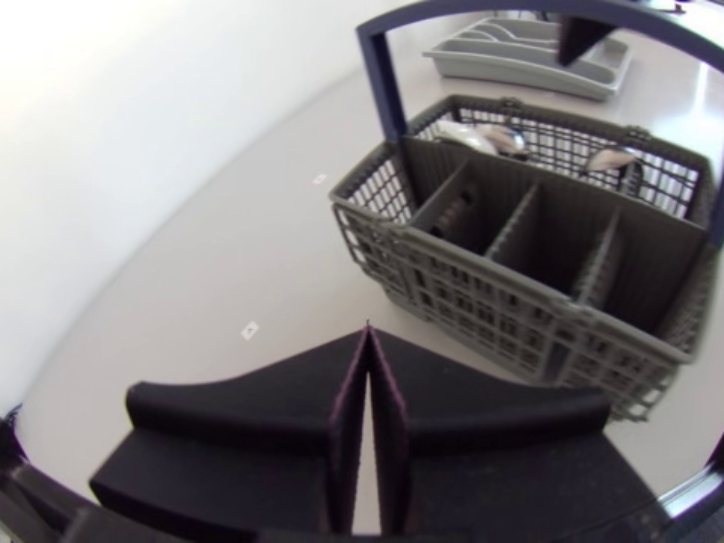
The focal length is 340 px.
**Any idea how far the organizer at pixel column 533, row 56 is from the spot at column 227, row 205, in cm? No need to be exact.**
58 centimeters.

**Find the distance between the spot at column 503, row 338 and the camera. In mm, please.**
192 millimeters.

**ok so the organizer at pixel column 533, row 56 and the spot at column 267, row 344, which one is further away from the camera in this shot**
The organizer at pixel column 533, row 56.

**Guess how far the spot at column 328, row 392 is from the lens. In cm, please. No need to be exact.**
6 centimeters.

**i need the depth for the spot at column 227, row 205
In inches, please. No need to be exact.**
20 inches.

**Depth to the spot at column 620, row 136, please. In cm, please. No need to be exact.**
18 centimeters.

